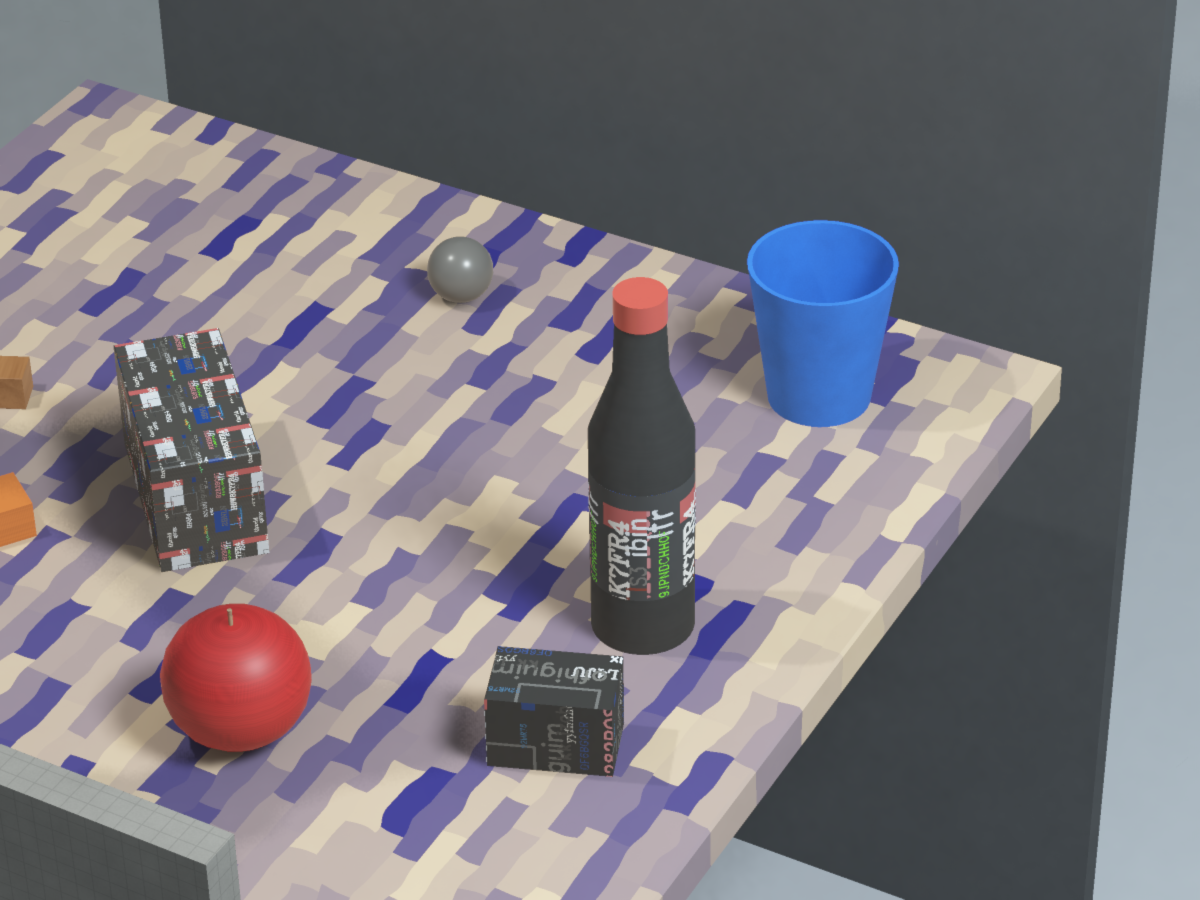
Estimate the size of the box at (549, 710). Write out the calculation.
Actual span ≈ 7.6 cm
Opposite edges: (484, 705), (623, 717)
Span in the image = sqrt((623 - 484)^2 + (717 - 705)^2) = 140 px
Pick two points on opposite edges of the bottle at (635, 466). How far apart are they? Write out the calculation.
Actual span ≈ 5.9 cm
Opposite edges: (588, 466), (694, 466)
Span in the image = 694 - 588 = 106 px
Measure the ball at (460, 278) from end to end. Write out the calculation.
Actual span ≈ 4.2 cm
Opposite edges: (460, 236), (460, 302)
Span in the image = 302 - 236 = 66 px
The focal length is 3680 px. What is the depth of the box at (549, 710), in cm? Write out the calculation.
Depth = focal length * actual span / span in the image = 3680 * 7.6 / 140 = 199.8 cm
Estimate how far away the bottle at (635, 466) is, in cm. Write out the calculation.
Depth = focal length * actual span / span in the image = 3680 * 5.9 / 106 = 204.8 cm
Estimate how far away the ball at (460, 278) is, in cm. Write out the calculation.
Depth = focal length * actual span / span in the image = 3680 * 4.2 / 66 = 234.2 cm
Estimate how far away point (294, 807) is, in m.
2.001
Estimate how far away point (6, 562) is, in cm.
217.3
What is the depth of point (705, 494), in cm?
221.6
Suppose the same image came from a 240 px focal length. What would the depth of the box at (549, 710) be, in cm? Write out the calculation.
Depth = focal length * actual span / span in the image = 240 * 7.6 / 140 = 13.0 cm
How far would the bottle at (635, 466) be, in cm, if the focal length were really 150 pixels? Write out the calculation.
Depth = focal length * actual span / span in the image = 150 * 5.9 / 106 = 8.3 cm
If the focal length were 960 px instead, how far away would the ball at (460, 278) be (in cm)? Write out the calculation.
Depth = focal length * actual span / span in the image = 960 * 4.2 / 66 = 61.1 cm
